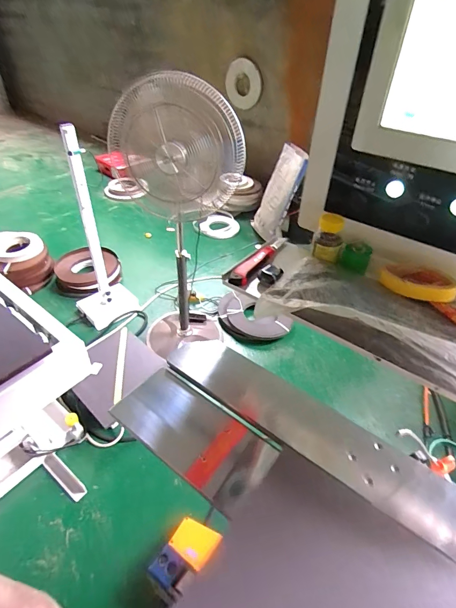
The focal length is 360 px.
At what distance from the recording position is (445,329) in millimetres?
587

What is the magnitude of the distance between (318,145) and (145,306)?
1513mm

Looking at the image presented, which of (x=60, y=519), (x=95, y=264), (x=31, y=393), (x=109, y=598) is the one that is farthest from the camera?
(x=95, y=264)

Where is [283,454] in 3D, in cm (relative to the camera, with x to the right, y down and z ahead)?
(9.4, 25.5, 60.5)

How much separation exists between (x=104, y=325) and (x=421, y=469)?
70.30 inches

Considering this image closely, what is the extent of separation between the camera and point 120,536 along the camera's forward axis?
1305 mm

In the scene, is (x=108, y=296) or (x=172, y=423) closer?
(x=172, y=423)

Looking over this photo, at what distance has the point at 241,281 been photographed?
0.712 meters

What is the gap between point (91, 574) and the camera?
48.25 inches

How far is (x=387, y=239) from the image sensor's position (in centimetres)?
73.8

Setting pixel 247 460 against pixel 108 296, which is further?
pixel 108 296

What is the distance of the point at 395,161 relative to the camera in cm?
65.8

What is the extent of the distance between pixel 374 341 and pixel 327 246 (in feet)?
0.770

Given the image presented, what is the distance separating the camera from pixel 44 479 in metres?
1.412

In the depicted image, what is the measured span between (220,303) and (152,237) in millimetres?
876

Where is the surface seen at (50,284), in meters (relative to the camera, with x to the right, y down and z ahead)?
(-1.054, -0.116, 2.129)

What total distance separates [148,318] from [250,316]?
60.9 cm

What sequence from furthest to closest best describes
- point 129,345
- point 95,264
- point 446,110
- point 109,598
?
point 95,264, point 129,345, point 109,598, point 446,110

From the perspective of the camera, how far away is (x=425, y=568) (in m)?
0.481

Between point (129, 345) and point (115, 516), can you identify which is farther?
point (129, 345)

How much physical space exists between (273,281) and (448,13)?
0.485 m

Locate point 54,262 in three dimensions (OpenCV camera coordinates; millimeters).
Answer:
(-1038, -246, 2149)

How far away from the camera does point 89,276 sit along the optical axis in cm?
216.7
